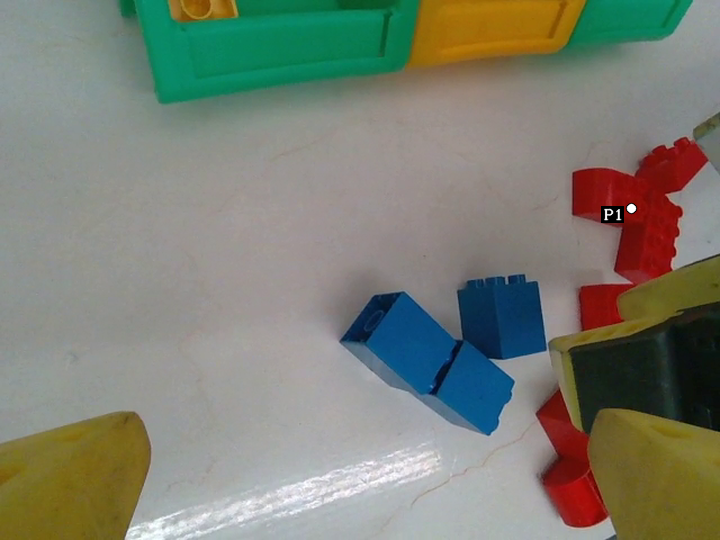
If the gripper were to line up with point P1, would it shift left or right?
Pretty sure it's right.

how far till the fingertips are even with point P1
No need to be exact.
22 centimetres or so.

